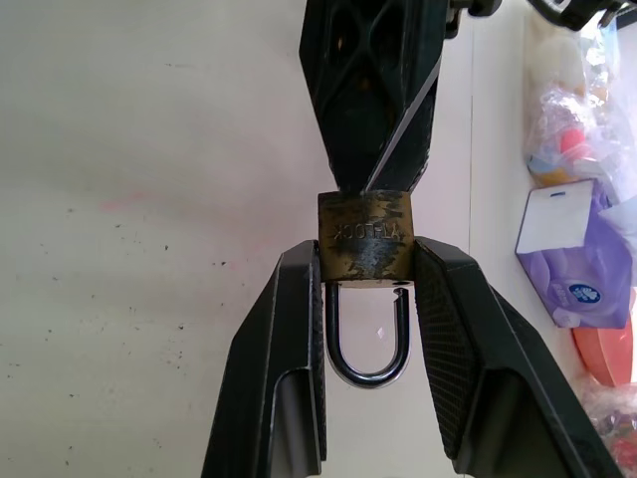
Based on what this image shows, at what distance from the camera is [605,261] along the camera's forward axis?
307 millimetres

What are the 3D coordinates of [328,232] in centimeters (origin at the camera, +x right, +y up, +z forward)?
(0.4, 0.1, 9.6)

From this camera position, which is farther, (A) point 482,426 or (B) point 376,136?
(B) point 376,136

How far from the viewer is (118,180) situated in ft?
0.442

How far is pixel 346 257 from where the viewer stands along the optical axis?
94 mm

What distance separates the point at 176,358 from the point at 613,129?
44.9 centimetres

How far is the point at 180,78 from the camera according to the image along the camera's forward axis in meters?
0.155

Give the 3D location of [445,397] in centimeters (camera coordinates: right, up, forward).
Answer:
(2.4, -2.9, 7.2)

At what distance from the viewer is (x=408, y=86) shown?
0.086m

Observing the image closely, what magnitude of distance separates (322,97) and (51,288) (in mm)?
98

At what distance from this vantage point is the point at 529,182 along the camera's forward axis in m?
0.372

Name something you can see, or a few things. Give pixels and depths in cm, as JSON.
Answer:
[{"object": "brass padlock", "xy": [365, 250], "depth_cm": 9.3}]

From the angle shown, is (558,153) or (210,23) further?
(558,153)

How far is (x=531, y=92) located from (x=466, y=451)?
0.417 meters

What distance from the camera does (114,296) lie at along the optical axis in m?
0.130

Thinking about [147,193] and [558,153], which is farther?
[558,153]

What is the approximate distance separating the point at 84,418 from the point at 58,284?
0.140ft

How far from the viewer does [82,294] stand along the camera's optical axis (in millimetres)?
123
